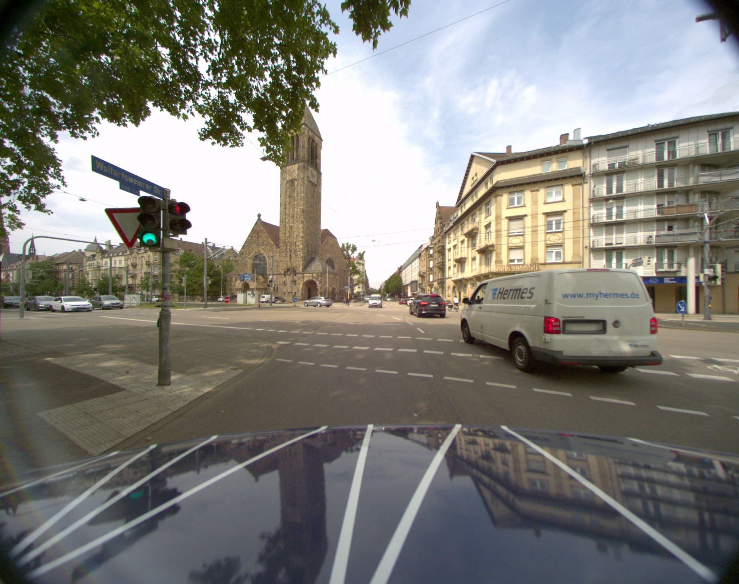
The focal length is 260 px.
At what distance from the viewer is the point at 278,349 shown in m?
8.21

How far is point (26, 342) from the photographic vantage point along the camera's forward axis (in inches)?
330

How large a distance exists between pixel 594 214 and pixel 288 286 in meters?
54.4

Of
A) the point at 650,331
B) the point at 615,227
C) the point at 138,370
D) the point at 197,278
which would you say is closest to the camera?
the point at 650,331

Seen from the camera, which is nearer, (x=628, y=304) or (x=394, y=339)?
(x=628, y=304)

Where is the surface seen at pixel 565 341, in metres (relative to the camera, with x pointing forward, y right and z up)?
(3.93, 2.94, -0.71)

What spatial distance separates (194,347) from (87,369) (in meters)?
2.57

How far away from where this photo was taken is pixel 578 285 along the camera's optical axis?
4.00 m

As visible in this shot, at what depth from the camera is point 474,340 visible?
7196 mm

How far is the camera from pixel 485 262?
3621 cm

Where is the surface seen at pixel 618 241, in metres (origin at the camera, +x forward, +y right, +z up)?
(27.89, 26.57, 5.67)

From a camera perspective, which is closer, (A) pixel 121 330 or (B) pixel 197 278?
(A) pixel 121 330

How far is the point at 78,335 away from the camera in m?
10.2

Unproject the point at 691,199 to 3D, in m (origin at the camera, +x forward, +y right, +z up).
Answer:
(25.88, 31.94, 9.48)

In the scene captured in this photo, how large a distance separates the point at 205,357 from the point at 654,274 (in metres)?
39.1

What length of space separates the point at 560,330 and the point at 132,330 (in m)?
16.2

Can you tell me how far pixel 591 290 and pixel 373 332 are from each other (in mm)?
8264

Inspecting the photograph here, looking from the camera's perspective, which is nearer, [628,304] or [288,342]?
[628,304]

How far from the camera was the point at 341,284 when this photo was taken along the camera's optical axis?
253 ft

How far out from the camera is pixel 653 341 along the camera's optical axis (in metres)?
3.77

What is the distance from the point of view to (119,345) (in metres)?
8.19

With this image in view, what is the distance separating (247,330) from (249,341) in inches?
116

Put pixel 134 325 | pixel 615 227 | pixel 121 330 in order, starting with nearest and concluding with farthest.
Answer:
pixel 121 330 < pixel 134 325 < pixel 615 227
